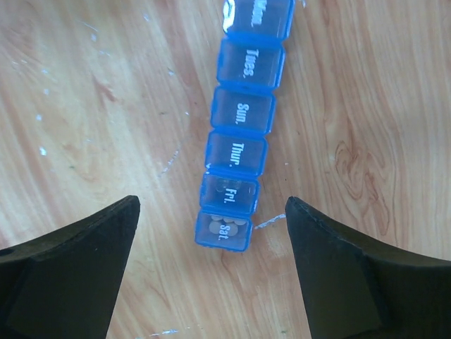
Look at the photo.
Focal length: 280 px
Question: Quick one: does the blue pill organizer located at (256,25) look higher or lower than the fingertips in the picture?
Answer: higher

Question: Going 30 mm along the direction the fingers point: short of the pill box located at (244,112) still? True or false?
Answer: true

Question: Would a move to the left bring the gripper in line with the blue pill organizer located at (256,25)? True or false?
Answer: false

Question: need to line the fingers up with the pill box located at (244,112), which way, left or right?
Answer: right

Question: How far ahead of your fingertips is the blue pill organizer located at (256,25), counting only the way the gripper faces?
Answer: 3.3 in

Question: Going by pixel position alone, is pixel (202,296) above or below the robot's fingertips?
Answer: below

